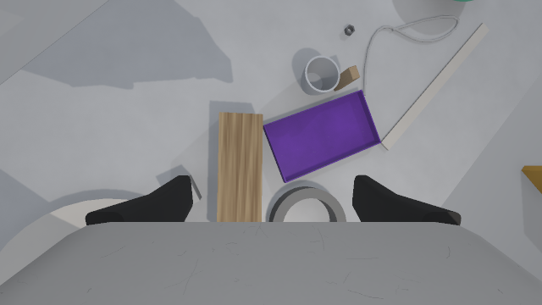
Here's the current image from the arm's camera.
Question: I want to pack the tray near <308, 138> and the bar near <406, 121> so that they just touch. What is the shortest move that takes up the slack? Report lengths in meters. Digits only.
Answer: 0.006

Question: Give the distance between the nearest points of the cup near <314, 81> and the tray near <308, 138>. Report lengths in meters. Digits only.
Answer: 0.013

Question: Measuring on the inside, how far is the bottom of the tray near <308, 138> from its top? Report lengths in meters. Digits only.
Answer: 0.011

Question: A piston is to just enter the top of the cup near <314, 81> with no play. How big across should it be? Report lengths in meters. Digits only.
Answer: 0.043

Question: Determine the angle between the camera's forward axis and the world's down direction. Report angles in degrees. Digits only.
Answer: 11

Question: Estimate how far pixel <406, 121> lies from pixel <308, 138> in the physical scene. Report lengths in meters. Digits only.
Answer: 0.162

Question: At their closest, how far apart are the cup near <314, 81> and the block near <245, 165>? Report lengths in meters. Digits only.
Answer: 0.071

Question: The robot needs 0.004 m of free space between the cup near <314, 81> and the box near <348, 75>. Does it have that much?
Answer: Yes

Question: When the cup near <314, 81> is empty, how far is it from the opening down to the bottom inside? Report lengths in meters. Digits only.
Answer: 0.037

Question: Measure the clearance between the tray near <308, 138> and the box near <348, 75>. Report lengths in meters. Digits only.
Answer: 0.012

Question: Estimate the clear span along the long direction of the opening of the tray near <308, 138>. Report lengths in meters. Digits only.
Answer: 0.152

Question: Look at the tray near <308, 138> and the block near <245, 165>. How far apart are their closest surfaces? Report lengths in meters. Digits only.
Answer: 0.006

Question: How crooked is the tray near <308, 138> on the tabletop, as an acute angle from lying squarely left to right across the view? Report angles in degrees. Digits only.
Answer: 21

